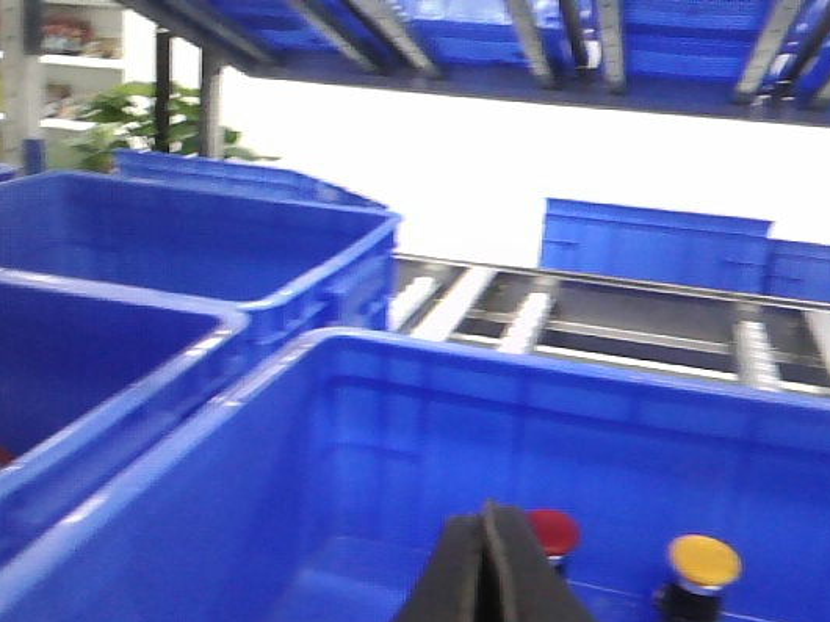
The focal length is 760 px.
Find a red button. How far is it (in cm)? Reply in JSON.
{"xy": [556, 528], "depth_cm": 43.9}
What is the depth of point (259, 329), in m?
0.513
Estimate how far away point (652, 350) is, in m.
1.100
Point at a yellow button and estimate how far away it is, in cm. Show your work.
Location: (702, 560)
Opposite edges: (671, 560), (739, 560)
Span in the image = 739 − 671 = 68 px
Real span ≈ 3.7 cm
Distance = focal length × real span ÷ span in the image = 760 × 3.7 ÷ 68 = 41.4 cm
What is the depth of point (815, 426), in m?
0.425
